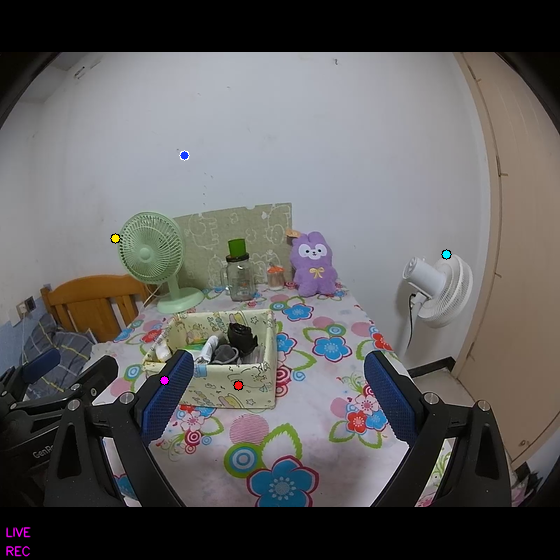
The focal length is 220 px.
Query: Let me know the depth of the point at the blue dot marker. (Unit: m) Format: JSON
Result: {"estimate_m": 0.596}
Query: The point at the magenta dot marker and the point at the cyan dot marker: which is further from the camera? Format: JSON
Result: {"estimate": "point at the cyan dot marker"}
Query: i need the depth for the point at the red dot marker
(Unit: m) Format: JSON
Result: {"estimate_m": 0.270}
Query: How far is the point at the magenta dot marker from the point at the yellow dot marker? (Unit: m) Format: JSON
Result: {"estimate_m": 0.910}
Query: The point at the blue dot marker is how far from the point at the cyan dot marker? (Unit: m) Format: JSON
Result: {"estimate_m": 1.176}
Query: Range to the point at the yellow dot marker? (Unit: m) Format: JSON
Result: {"estimate_m": 0.688}
